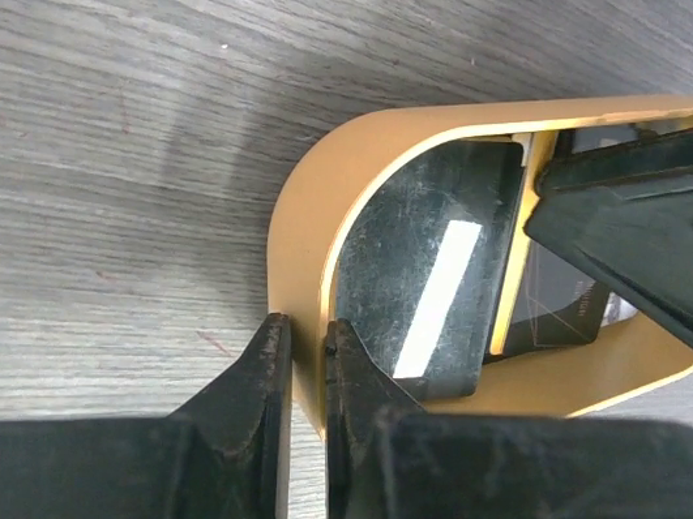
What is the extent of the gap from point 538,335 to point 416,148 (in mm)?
122

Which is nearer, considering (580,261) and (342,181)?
(342,181)

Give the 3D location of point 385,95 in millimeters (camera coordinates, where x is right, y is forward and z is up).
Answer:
(12, 174, 50)

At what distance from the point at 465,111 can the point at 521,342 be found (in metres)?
0.102

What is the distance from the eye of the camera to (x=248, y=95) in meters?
0.152

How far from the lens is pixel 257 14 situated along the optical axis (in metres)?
0.145

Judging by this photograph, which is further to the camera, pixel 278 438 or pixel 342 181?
pixel 342 181

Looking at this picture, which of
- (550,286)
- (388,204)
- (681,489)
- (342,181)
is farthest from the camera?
(550,286)

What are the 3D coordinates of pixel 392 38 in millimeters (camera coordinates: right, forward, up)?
(13, 168, 65)

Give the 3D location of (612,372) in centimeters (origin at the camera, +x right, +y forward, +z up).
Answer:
(9.7, 21.1, -4.1)

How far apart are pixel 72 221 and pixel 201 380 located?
0.219ft

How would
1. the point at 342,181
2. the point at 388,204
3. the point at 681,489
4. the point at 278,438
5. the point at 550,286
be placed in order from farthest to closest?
the point at 550,286
the point at 388,204
the point at 342,181
the point at 278,438
the point at 681,489

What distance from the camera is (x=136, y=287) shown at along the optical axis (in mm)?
156

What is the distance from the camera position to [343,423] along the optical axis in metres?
0.079

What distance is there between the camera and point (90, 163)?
0.452 ft

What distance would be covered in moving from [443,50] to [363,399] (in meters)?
0.128

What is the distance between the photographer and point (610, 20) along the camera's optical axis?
0.688 feet

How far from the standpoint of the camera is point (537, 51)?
198 millimetres

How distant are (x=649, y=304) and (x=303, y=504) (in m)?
0.101

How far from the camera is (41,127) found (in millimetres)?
129

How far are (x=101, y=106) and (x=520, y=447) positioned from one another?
13.2cm

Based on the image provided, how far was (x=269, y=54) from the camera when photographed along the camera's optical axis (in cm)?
15.1

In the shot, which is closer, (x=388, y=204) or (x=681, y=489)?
(x=681, y=489)
